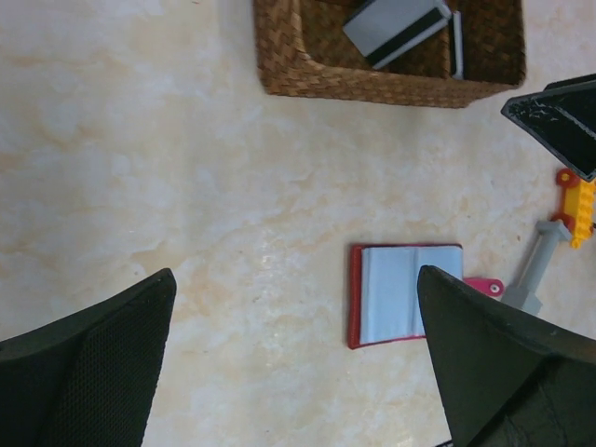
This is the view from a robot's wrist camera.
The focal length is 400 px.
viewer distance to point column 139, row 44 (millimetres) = 314
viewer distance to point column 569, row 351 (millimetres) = 72
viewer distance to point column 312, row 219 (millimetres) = 385
